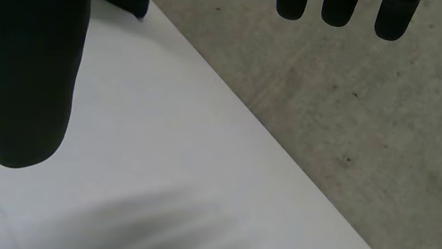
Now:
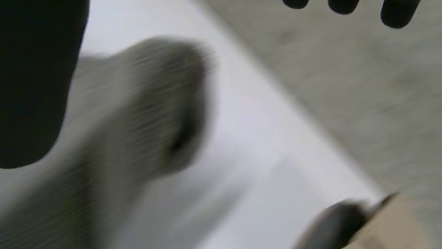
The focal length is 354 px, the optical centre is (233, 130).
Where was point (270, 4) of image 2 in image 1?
[330, 133]
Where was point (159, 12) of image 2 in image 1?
[237, 137]
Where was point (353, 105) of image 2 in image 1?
[412, 233]
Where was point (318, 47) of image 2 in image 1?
[376, 174]
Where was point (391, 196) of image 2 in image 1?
out of view
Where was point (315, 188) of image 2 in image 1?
out of view
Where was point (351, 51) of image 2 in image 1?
[408, 181]
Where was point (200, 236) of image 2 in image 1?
out of view
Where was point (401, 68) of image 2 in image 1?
out of view
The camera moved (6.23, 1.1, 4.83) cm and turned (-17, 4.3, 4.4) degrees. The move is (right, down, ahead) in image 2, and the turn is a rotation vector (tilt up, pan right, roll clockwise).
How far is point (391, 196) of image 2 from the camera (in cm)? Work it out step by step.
In image 1: out of view, so can't triangulate
Depth ≈ 34.0 cm
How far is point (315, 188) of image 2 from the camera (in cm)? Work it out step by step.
In image 1: out of view, so can't triangulate
Depth ≈ 44.3 cm
